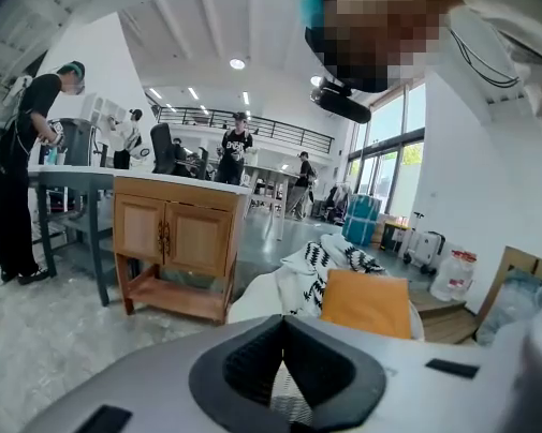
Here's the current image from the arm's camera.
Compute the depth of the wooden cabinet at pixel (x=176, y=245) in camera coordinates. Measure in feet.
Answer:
about 2.0 ft
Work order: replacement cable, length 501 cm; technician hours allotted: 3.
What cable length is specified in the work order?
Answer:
The work order specifies a cable length of 501 cm.
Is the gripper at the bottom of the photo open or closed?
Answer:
Slightly open
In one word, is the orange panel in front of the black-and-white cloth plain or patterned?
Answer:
Plain
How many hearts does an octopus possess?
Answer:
An octopus possesses three hearts.
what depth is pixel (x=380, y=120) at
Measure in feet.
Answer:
about 13.7 ft
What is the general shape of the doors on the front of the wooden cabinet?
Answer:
Upright rectangles
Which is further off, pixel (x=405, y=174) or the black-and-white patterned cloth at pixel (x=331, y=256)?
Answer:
pixel (x=405, y=174)
